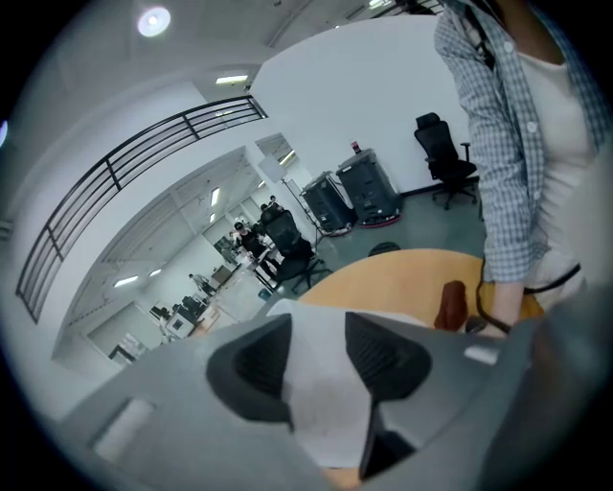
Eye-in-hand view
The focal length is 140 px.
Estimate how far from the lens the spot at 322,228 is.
About 8.9 ft.
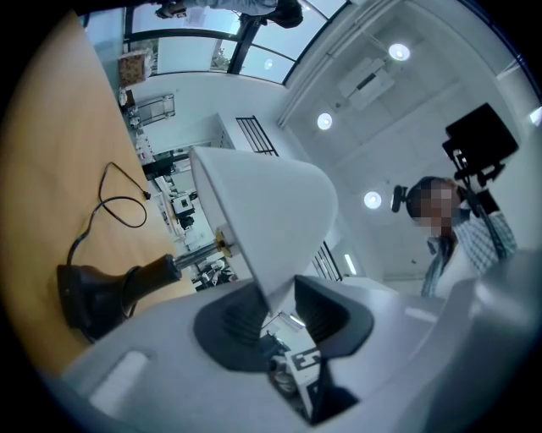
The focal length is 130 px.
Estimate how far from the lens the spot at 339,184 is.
About 12.9 ft.
